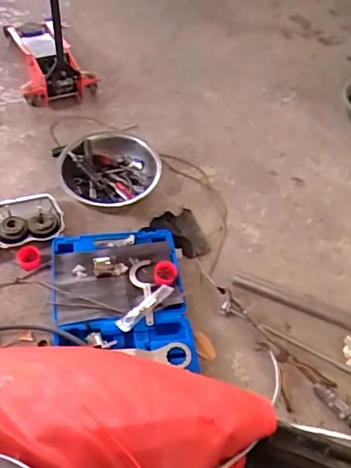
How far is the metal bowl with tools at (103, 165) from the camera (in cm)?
180.0
